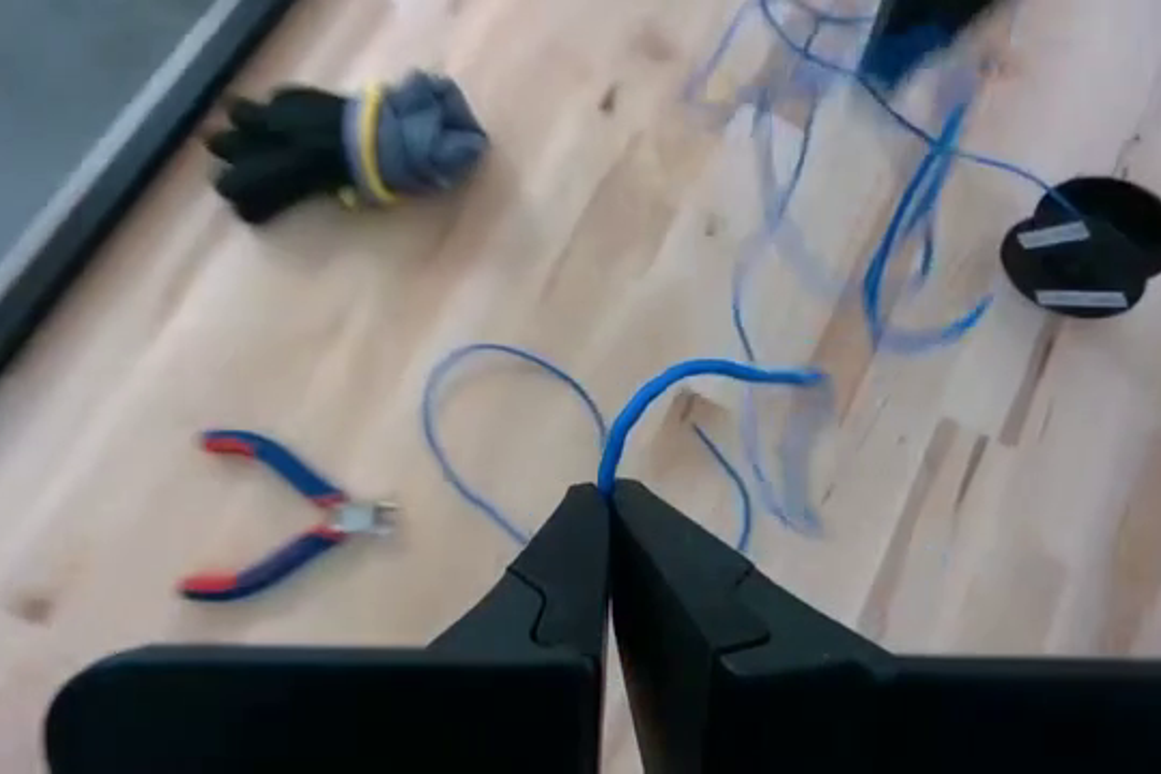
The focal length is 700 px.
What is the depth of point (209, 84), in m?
0.401
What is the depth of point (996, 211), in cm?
40.4
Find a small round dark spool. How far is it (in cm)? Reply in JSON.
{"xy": [1080, 269], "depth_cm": 35.0}
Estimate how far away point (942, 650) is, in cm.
34.0
